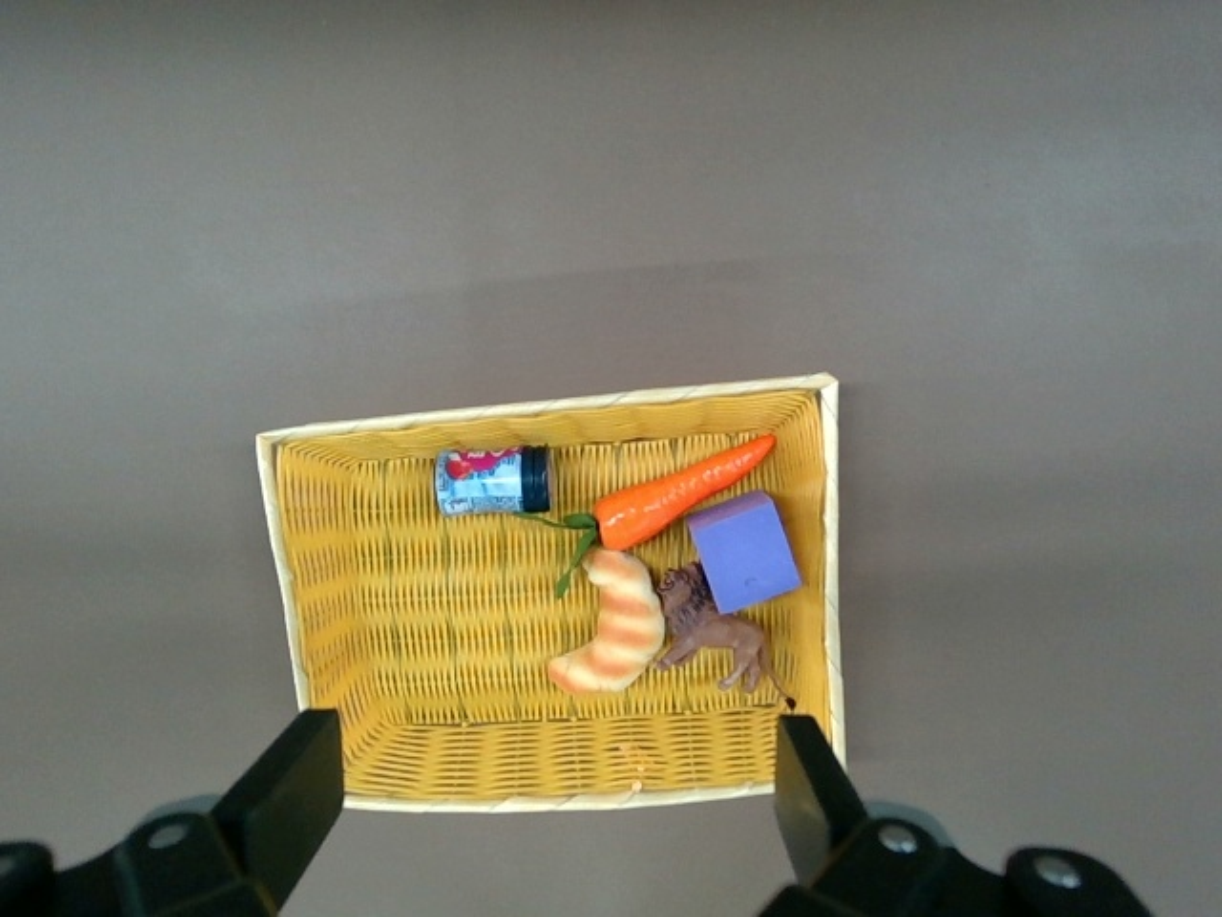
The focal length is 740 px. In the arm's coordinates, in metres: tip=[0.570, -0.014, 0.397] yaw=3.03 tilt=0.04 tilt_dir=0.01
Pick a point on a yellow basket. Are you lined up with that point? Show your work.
Yellow basket: at (426, 621)
Spot straight below the gripper: (619, 478)
Error right in the picture ~ -0.151 m
Error up in the picture ~ -0.111 m
Picture right, in the arm's axes = (cos(yaw), sin(yaw)) = (cos(3.03), sin(3.03)) = (-0.994, 0.111)
Picture up, in the arm's axes = (-sin(yaw), cos(yaw)) = (-0.111, -0.994)
Move = error right * picture right + error up * picture up = -0.151 * (-0.994, 0.111) + (-0.111) * (-0.111, -0.994) = (0.162, 0.094) m
Goal = tip + move = (0.570, -0.014) + (0.162, 0.094) = (0.732, 0.080) m
Length of the move = sqrt(0.162**2 + 0.094**2) = 0.187 m
Lined up (within 0.02 m)? 0.187 >= 0.02, so no
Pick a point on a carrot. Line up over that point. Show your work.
Carrot: at (631, 514)
Spot straight below the gripper: (619, 478)
Error right in the picture ~ 0.009 m
Error up in the picture ~ -0.021 m
Picture right, in the arm's axes = (cos(yaw), sin(yaw)) = (cos(3.03), sin(3.03)) = (-0.994, 0.111)
Picture up, in the arm's axes = (-sin(yaw), cos(yaw)) = (-0.111, -0.994)
Move = error right * picture right + error up * picture up = 0.009 * (-0.994, 0.111) + (-0.021) * (-0.111, -0.994) = (-0.007, 0.022) m
Goal = tip + move = (0.570, -0.014) + (-0.007, 0.022) = (0.563, 0.008) m
Length of the move = sqrt((-0.007)**2 + 0.022**2) = 0.023 m
Lined up before the move (within 0.02 m)? 0.023 >= 0.02, so no
